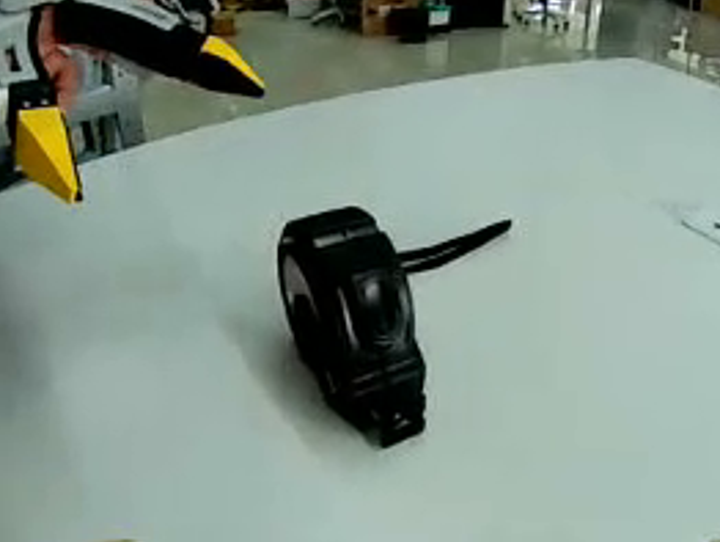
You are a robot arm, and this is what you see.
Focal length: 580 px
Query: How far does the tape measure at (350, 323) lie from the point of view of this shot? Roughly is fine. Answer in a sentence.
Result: In camera coordinates, the tape measure at (350, 323) has a depth of 25 centimeters.
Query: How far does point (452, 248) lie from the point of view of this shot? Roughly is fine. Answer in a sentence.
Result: In camera coordinates, point (452, 248) has a depth of 40 centimeters.
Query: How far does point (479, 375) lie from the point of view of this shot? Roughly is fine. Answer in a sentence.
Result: In camera coordinates, point (479, 375) has a depth of 30 centimeters.
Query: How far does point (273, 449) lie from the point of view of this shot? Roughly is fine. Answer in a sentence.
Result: In camera coordinates, point (273, 449) has a depth of 26 centimeters.
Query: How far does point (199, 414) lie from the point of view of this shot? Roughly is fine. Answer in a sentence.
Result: In camera coordinates, point (199, 414) has a depth of 28 centimeters.
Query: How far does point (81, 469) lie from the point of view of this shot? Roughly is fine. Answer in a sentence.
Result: In camera coordinates, point (81, 469) has a depth of 25 centimeters.
